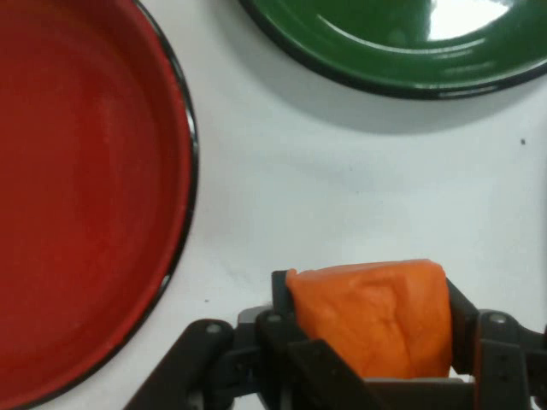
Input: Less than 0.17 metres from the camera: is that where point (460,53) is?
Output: no
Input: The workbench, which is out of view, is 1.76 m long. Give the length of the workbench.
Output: 1.76 m
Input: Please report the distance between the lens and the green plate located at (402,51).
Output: 0.271 metres
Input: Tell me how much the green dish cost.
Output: Can't tell from the photo
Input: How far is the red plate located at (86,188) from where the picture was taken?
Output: 0.277 metres
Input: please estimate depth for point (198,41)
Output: 0.286 metres
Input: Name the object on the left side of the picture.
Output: A red plate with a dark rim
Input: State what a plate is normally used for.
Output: Serving or holding food
